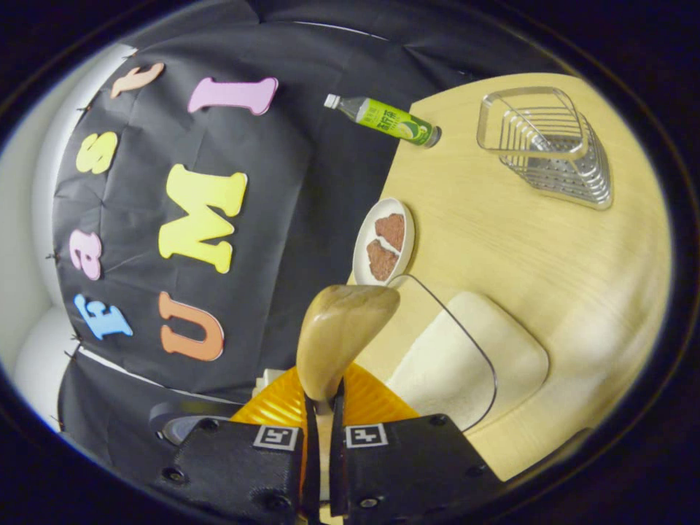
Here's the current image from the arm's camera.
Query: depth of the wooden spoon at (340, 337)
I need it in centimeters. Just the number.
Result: 8.4
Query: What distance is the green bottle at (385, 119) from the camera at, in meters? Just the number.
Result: 0.329
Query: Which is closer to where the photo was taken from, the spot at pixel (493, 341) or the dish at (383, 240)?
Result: spot at pixel (493, 341)
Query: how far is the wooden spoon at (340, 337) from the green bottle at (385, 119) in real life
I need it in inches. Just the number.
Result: 15.8
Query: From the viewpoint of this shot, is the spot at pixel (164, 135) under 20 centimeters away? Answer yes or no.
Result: no
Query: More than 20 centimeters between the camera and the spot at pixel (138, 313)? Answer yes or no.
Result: yes
